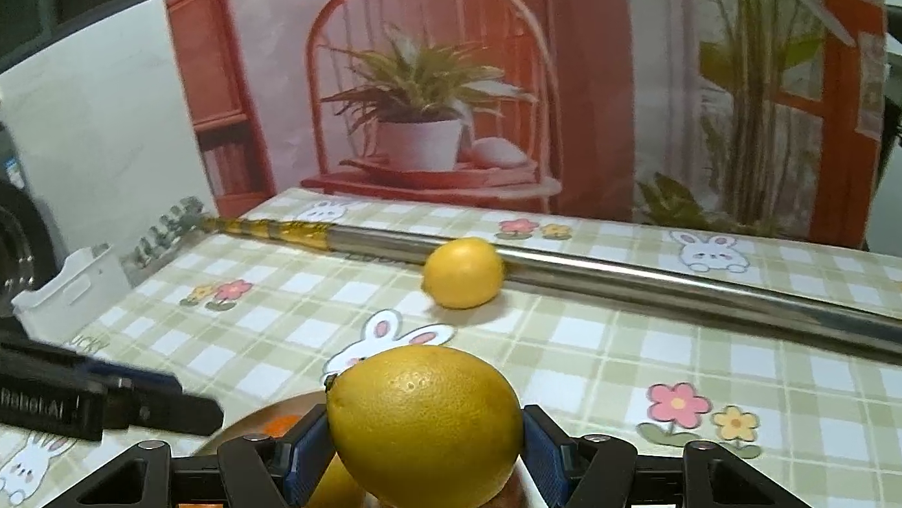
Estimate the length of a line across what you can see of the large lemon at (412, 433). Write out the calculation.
Physical size ≈ 5.3 cm
Edge pixels: (336, 449), (521, 412)
Apparent size = √((521 − 336)² + (449 − 412)²) = 189 px
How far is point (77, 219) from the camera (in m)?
1.252
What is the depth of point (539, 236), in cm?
47.7
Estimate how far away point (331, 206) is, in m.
0.634
